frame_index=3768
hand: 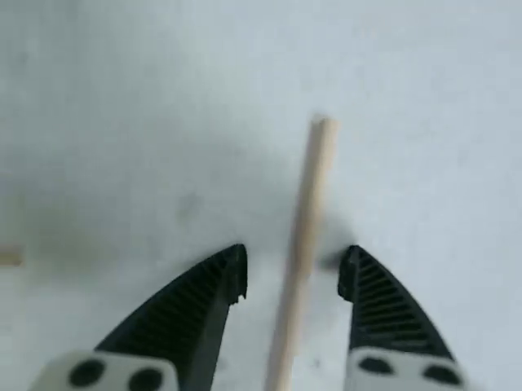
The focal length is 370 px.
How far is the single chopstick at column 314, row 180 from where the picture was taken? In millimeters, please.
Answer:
It's roughly 136 millimetres from the lens.
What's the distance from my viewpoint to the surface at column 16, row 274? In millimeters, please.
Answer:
Maybe 139 millimetres.
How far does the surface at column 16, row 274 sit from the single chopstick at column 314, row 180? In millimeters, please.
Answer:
118 millimetres or so.
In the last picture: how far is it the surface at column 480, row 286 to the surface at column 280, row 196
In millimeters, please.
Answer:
My estimate is 93 millimetres.
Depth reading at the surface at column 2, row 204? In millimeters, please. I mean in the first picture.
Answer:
131 millimetres from the camera.
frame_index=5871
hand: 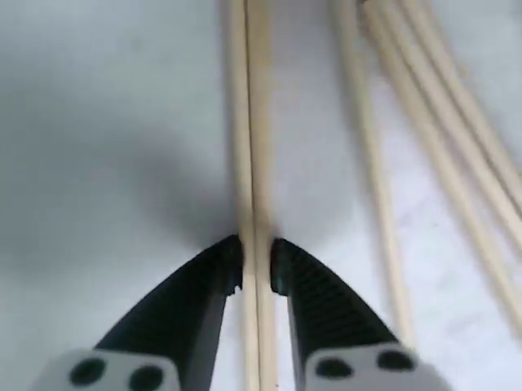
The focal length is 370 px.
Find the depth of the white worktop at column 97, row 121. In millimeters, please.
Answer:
Somewhere near 125 millimetres.
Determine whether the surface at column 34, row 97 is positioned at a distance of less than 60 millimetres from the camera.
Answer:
no
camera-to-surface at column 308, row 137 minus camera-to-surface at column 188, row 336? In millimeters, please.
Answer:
Around 44 millimetres deeper.
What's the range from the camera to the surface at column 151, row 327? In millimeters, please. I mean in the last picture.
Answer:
Looks like 89 millimetres.
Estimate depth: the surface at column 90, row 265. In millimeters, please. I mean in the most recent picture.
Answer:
Roughly 138 millimetres from the viewpoint.
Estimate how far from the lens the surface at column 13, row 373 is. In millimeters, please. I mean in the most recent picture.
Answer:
148 millimetres, roughly.
